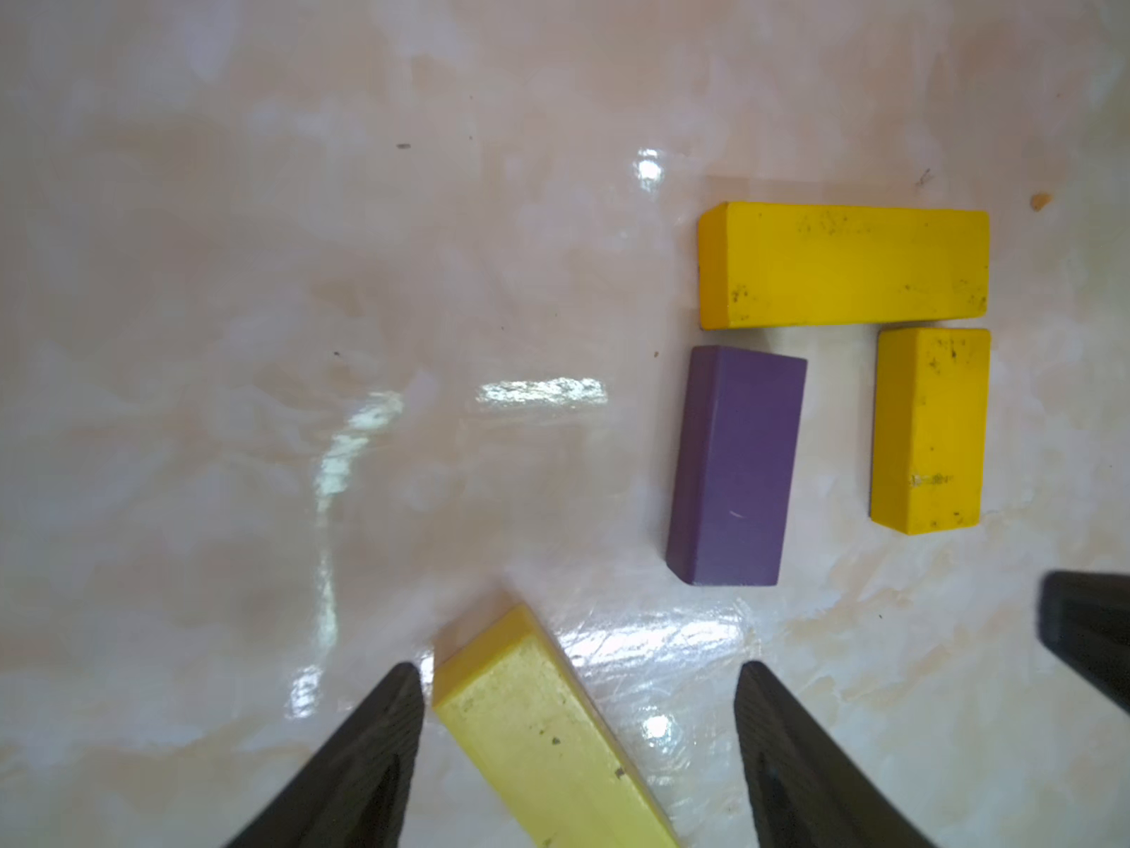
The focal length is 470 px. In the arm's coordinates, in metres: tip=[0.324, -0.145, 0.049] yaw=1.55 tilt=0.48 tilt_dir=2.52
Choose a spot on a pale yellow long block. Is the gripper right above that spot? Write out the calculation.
Pale yellow long block: at (552, 733)
Spot straight below the gripper: (548, 602)
Error right in the image ~ -0.001 m
Error up in the image ~ -0.026 m
Image right, in the arm's axes = (cos(yaw), sin(yaw)) = (cos(1.55), sin(1.55)) = (0.021, 1.000)
Image up, in the arm's axes = (-sin(yaw), cos(yaw)) = (-1.000, 0.021)
Move = error right * image right + error up * image up = -0.001 * (0.021, 1.000) + (-0.026) * (-1.000, 0.021) = (0.026, -0.002) m
Target = tip + move = (0.324, -0.145) + (0.026, -0.002) = (0.350, -0.147) m
Distance to move = sqrt(0.026**2 + (-0.002)**2) = 0.026 m
Lined up (within 0.02 m)? 0.026 >= 0.02, so no
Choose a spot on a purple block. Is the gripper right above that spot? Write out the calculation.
Purple block: at (736, 467)
Spot straight below the gripper: (548, 602)
Error right in the image ~ 0.048 m
Error up in the image ~ 0.035 m
Image right, in the arm's axes = (cos(yaw), sin(yaw)) = (cos(1.55), sin(1.55)) = (0.021, 1.000)
Image up, in the arm's axes = (-sin(yaw), cos(yaw)) = (-1.000, 0.021)
Move = error right * image right + error up * image up = 0.048 * (0.021, 1.000) + 0.035 * (-1.000, 0.021) = (-0.034, 0.049) m
Target = tip + move = (0.324, -0.145) + (-0.034, 0.049) = (0.290, -0.096) m
Distance to move = sqrt((-0.034)**2 + 0.049**2) = 0.060 m
Lined up (within 0.02 m)? 0.060 >= 0.02, so no
